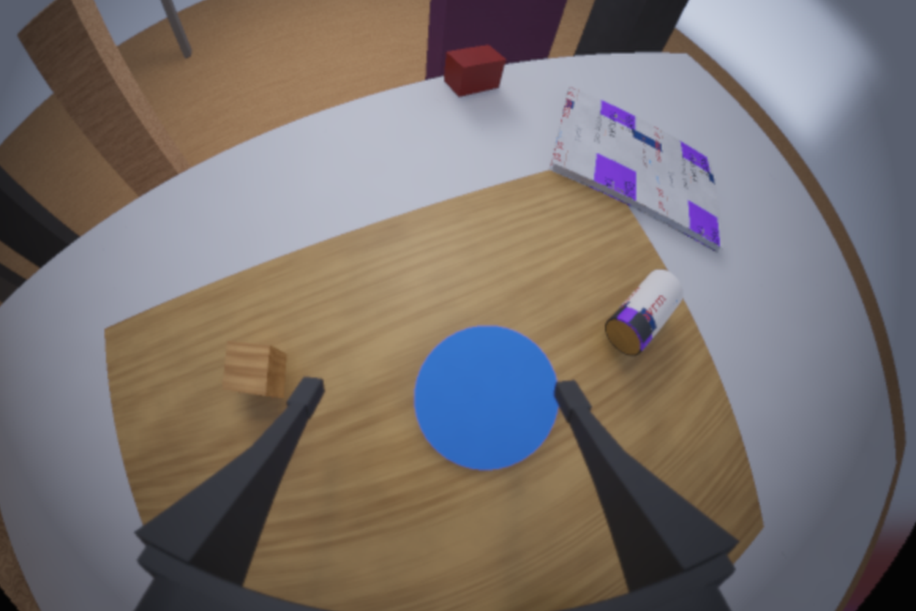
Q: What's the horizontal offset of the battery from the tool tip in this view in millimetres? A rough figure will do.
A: 134 millimetres to the right
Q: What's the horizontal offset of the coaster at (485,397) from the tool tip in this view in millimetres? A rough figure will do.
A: 28 millimetres to the right
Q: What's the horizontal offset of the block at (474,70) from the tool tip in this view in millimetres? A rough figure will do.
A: 32 millimetres to the right
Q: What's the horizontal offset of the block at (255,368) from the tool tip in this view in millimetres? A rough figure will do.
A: 103 millimetres to the left
